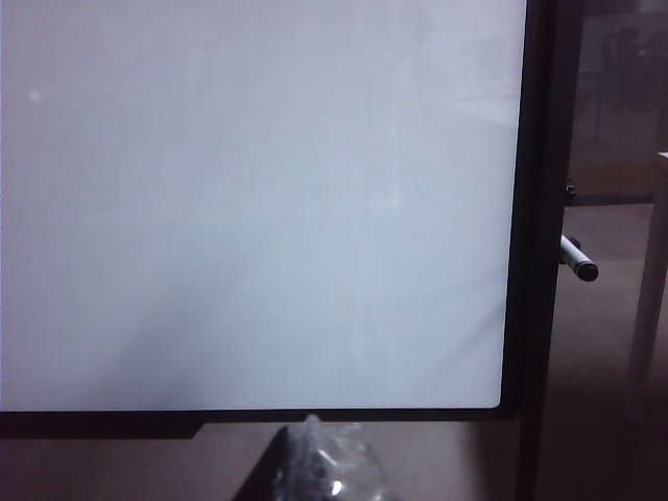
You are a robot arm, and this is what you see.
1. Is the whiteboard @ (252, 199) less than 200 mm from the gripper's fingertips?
no
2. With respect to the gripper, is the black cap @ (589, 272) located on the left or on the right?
right
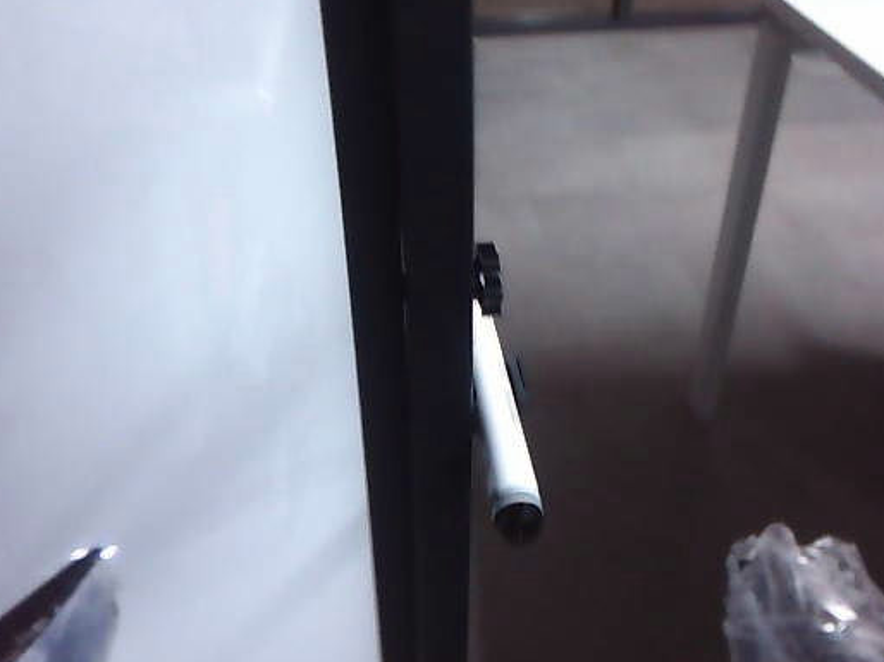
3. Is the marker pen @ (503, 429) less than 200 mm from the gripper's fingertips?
yes
